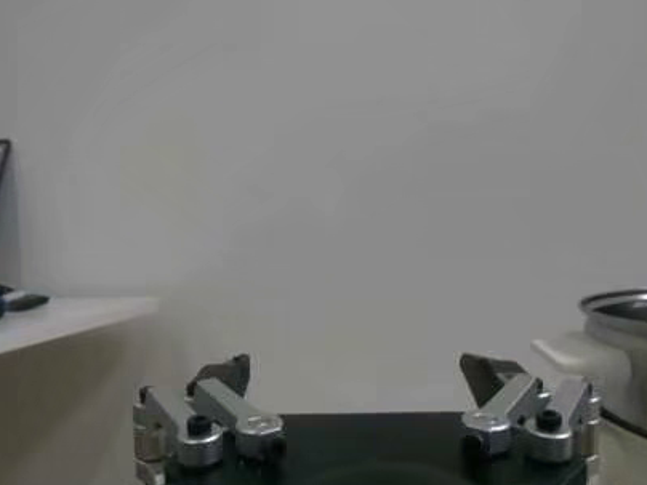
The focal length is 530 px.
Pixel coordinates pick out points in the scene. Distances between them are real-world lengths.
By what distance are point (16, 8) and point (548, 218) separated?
2.677ft

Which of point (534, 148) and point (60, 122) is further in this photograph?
point (60, 122)

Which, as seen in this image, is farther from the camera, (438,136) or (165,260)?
(165,260)

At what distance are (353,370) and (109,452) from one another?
0.38m

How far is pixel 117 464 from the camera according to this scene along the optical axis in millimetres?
770

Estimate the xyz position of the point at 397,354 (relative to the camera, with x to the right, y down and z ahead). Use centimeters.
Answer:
(9.9, 14.9, 70.1)

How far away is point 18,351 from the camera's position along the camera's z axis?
30.97 inches

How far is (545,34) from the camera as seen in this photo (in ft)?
2.17

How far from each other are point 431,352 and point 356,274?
0.14 metres

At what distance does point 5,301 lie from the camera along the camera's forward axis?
58.9 cm

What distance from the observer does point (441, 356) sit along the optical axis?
0.69 m

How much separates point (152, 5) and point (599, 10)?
0.60 m

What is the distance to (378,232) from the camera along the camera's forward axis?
2.297ft

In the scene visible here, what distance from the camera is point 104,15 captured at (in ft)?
2.48

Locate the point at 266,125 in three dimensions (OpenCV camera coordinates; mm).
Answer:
(-78, -160, 722)

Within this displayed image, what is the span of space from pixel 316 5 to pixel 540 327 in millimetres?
517

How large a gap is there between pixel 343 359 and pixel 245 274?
0.18 metres

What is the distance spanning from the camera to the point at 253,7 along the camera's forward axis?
0.72 metres

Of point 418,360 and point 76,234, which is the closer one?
point 418,360

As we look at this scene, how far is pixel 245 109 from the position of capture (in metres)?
0.73

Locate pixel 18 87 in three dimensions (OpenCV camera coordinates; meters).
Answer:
(-0.455, -0.231, 0.782)
